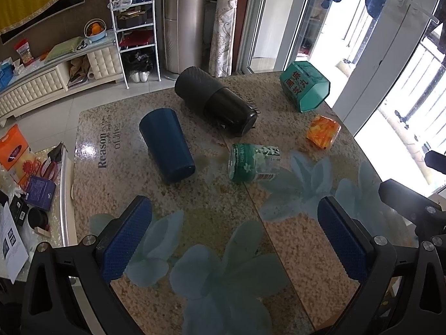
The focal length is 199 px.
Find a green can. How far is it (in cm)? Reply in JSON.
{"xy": [254, 162], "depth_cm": 30.0}
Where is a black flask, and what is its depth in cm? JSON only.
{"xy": [216, 102], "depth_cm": 36.2}
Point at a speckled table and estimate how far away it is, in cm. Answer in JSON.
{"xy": [274, 249], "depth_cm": 27.8}
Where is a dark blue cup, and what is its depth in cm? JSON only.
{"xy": [166, 145], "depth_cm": 29.5}
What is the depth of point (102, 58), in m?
1.238
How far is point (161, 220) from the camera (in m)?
0.280
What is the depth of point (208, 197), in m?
0.317
